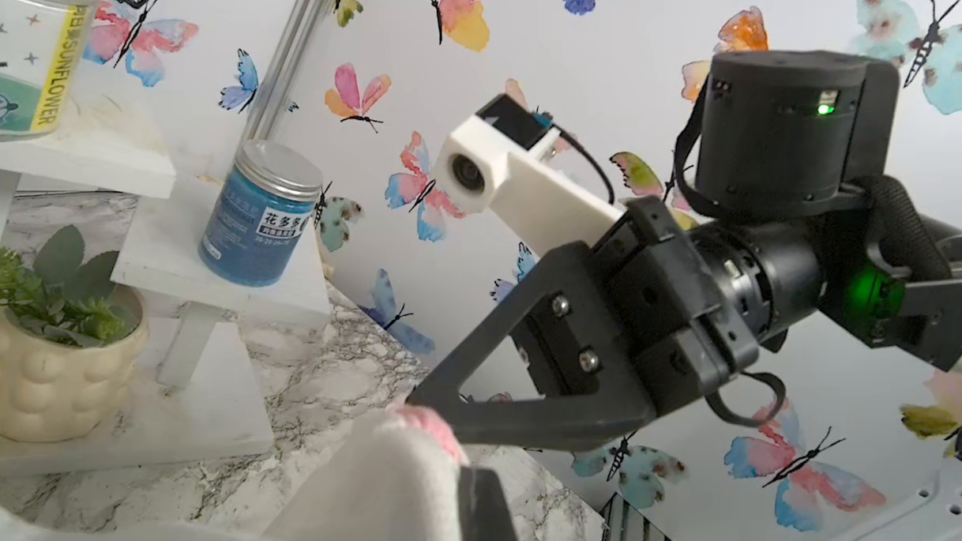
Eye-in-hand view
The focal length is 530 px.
Let me check the distance from the blue jar located at 264,206 to the cream plant pot located at 43,390. [metres]
Answer: Somewhere around 0.180 m.
how wide the blue jar located at 264,206 is? [metres]
Answer: Around 0.061 m across.
Range to the blue jar located at 264,206? [metres]
Answer: 0.364 m or so.
